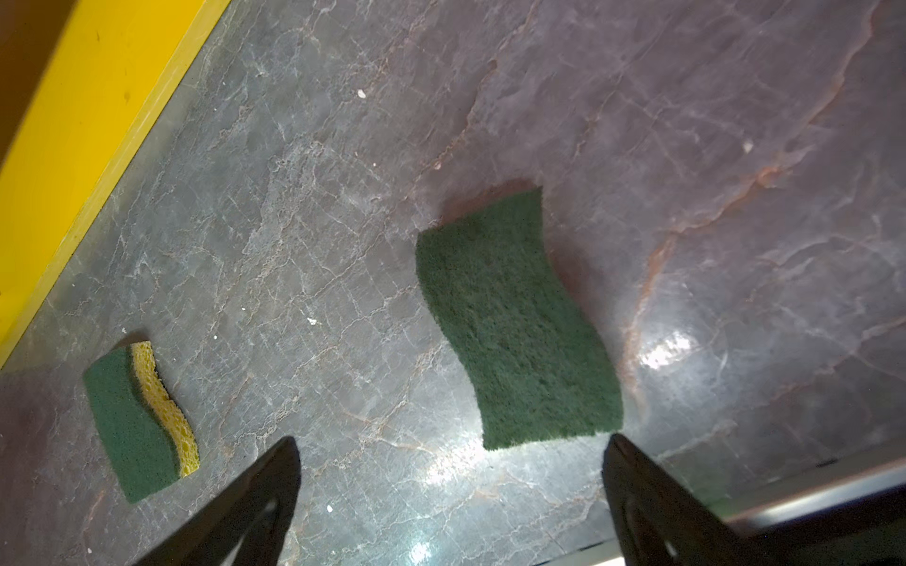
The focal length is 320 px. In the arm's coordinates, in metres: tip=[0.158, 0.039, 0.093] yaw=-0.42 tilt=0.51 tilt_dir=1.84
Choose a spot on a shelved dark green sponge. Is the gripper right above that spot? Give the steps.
Shelved dark green sponge: at (526, 345)
Going straight down, the gripper lands at: (493, 377)
Error right in the picture ~ 0.016 m
Error up in the picture ~ 0.017 m
Picture right, in the arm's axes = (cos(yaw), sin(yaw)) = (cos(-0.42), sin(-0.42)) = (0.913, -0.408)
Picture up, in the arm's axes = (-sin(yaw), cos(yaw)) = (0.408, 0.913)
Move = error right * picture right + error up * picture up = 0.016 * (0.913, -0.408) + 0.017 * (0.408, 0.913) = (0.022, 0.009) m
Target = tip + move = (0.158, 0.039) + (0.022, 0.009) = (0.180, 0.048) m
Length of the move = sqrt(0.022**2 + 0.009**2) = 0.024 m
Lined up (within 0.02 m)? 0.024 >= 0.02, so no
